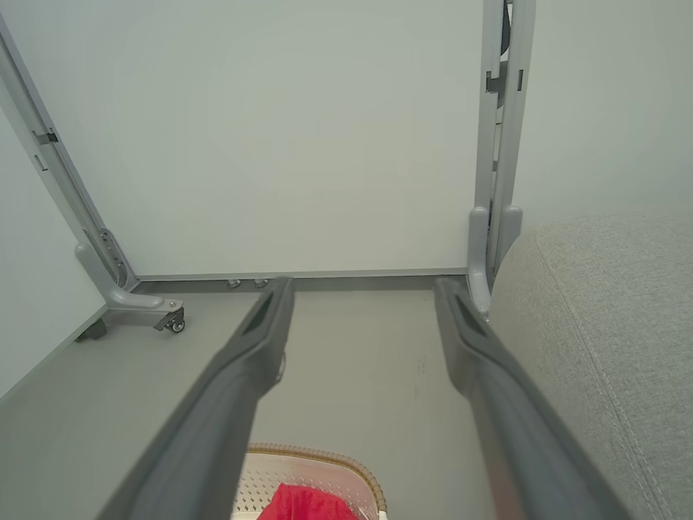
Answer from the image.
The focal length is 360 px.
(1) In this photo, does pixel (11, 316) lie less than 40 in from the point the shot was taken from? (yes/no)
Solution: yes
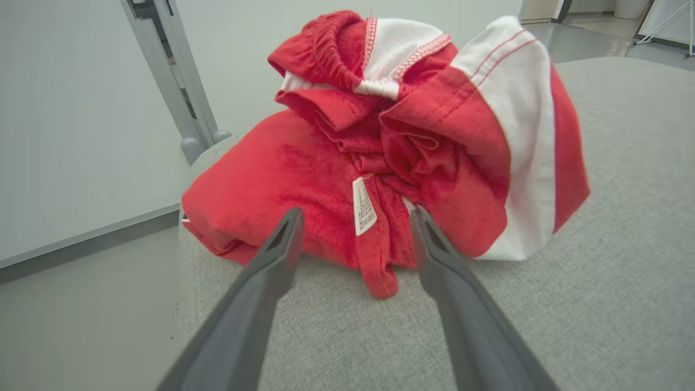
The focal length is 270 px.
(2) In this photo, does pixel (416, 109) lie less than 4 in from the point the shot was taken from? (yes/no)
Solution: no
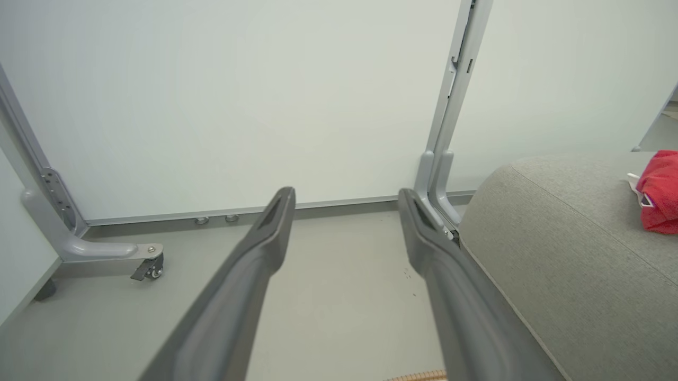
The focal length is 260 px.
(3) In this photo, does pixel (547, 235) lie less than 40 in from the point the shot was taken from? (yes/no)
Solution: yes
